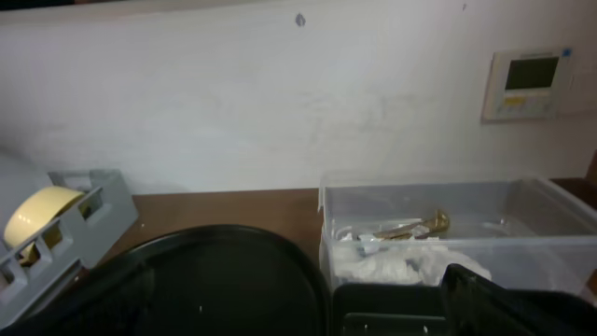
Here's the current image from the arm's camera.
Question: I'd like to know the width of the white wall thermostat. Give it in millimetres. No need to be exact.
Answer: 147

